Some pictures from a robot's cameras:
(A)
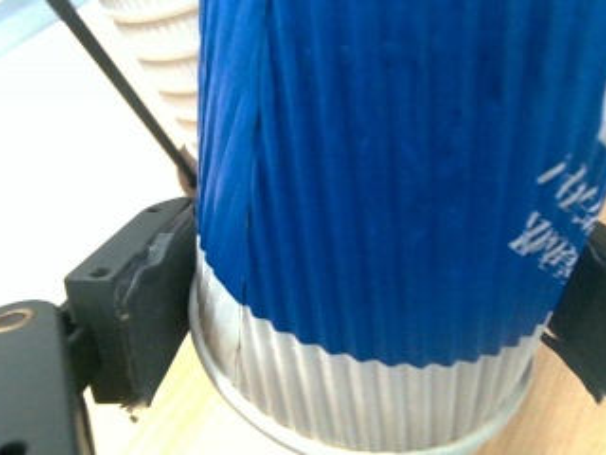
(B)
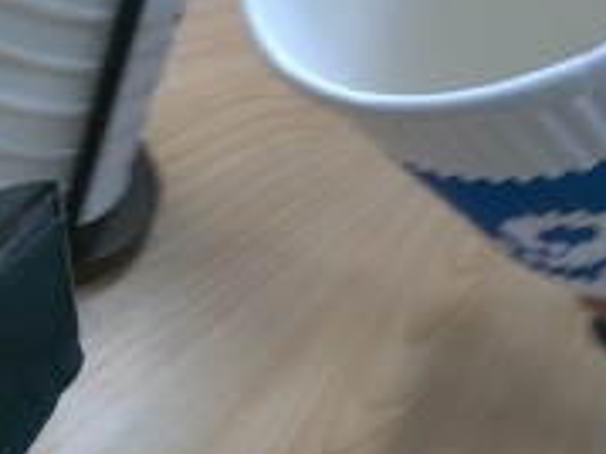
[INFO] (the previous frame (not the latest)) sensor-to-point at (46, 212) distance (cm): 27
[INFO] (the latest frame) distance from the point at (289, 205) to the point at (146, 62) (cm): 12
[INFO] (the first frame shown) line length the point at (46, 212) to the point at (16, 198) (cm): 4
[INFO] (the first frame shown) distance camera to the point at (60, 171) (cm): 29
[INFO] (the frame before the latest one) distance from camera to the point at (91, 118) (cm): 32
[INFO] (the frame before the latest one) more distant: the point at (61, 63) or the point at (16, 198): point at (61, 63)
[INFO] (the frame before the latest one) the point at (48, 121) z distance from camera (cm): 34
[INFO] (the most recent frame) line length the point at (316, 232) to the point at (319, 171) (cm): 5
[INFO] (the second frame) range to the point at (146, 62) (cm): 21
